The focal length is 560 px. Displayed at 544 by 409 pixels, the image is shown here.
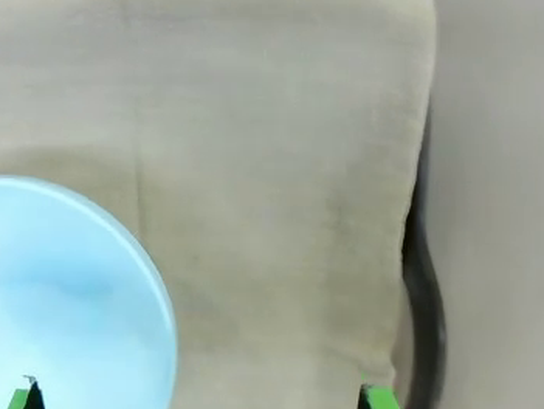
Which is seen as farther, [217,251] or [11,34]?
[217,251]

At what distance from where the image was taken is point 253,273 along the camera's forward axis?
0.226 metres

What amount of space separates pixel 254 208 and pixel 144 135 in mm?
51

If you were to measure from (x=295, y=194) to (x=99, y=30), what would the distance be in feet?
0.317

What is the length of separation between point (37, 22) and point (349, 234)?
0.475 feet

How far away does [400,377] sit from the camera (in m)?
0.228

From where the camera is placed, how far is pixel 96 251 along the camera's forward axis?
0.196 m

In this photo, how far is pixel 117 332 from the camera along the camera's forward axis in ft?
0.663

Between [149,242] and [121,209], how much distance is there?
0.017 m

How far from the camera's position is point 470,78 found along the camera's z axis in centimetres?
21.8

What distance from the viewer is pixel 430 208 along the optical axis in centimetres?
22.8

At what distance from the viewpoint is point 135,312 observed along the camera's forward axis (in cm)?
20.0

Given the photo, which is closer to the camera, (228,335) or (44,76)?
(44,76)

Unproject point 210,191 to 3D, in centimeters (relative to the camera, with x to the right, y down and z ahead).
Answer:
(-2.4, -0.5, 21.7)

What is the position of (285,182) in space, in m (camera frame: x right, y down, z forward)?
(0.006, -0.009, 0.218)

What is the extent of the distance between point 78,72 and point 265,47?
0.072m

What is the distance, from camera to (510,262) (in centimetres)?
23.6

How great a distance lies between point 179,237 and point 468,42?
14.2 centimetres

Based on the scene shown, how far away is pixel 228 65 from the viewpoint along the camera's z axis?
8.13 inches

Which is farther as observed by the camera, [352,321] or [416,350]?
[352,321]

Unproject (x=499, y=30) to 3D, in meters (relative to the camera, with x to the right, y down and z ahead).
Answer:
(0.096, -0.072, 0.215)
